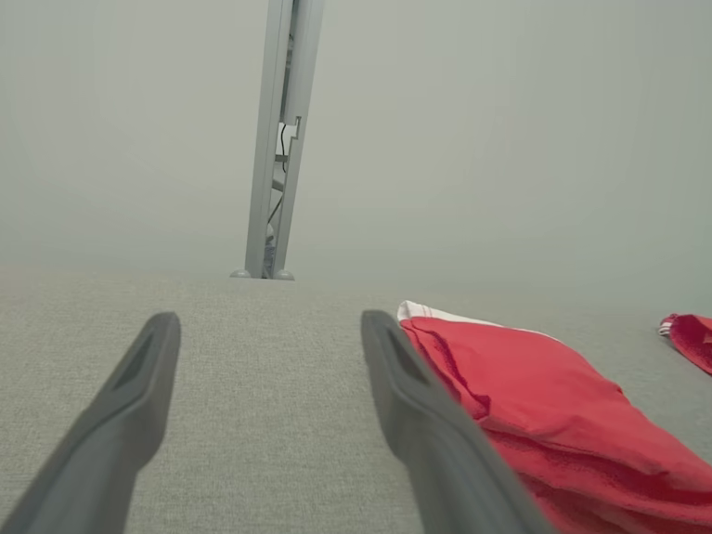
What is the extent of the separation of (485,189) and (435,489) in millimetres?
808

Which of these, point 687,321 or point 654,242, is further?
point 654,242

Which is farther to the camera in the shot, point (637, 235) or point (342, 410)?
point (637, 235)

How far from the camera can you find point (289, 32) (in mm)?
680

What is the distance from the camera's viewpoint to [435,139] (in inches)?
30.74

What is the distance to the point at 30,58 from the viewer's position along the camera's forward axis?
0.58 m

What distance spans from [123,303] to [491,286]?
70.4 cm

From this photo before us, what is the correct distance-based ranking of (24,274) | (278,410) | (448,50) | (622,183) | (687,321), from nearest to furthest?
(278,410)
(24,274)
(687,321)
(448,50)
(622,183)

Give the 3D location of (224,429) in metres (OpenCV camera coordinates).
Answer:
(-0.077, 0.096, 0.254)

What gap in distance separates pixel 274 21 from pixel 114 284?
46.1 cm

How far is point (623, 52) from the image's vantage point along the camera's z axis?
791 millimetres

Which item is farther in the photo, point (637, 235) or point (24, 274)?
point (637, 235)

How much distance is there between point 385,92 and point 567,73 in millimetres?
292

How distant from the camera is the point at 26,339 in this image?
11.51 inches

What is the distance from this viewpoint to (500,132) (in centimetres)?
80.0

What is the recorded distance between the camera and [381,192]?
796 millimetres

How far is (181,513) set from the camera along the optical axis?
20.0 cm

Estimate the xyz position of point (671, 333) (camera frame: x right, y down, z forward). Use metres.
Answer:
(0.323, 0.070, 0.514)

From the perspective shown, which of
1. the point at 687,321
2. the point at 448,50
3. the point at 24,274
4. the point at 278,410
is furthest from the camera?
the point at 448,50

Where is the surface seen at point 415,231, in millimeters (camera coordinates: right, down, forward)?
(102, -61, 837)

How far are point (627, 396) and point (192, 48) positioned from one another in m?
0.66

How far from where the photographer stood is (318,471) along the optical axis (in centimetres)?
24.2

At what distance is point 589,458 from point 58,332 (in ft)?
1.14
